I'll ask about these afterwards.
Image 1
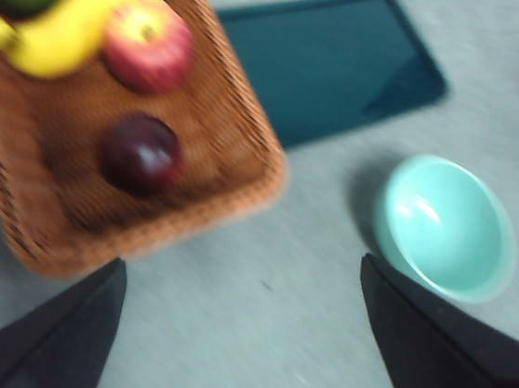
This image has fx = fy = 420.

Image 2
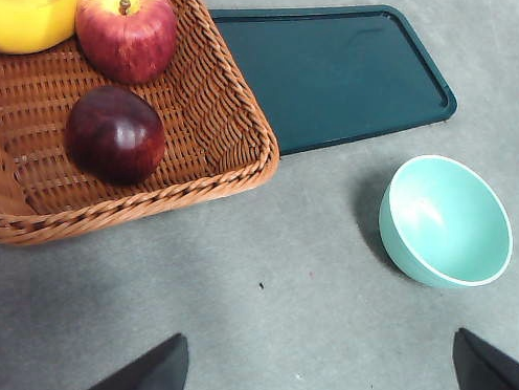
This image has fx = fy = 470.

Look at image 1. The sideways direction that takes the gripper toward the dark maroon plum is left.
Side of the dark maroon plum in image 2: left.
